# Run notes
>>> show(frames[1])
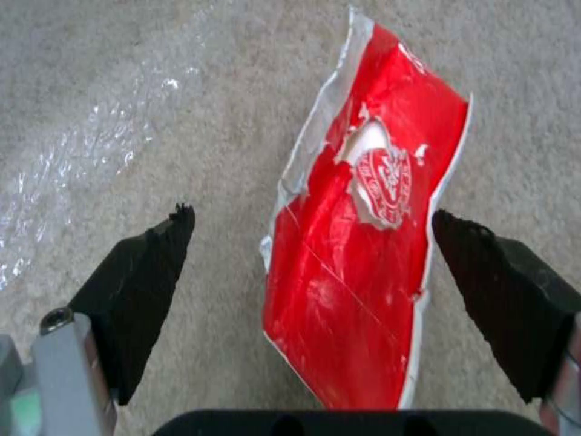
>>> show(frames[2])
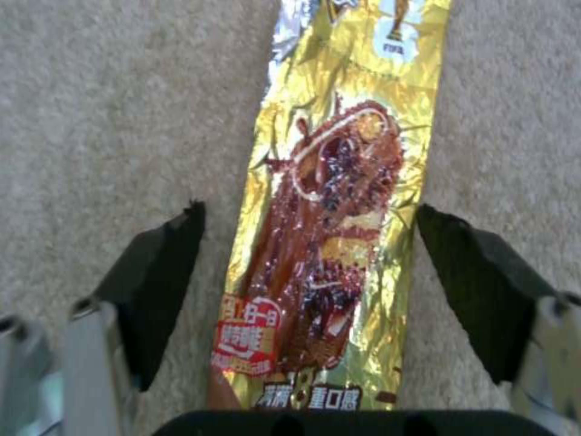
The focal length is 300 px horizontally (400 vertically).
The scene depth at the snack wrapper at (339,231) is 10.8cm.
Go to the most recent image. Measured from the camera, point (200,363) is 10.5cm away.
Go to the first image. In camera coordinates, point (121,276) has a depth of 8.0cm.
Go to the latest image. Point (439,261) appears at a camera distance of 11.2cm.
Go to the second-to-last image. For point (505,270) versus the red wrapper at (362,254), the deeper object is the red wrapper at (362,254).
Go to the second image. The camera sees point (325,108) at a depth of 11.7cm.
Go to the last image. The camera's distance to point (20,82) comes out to 11.0cm.
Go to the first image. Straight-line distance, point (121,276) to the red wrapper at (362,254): 9.0cm.
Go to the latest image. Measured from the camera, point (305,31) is 12.1cm away.
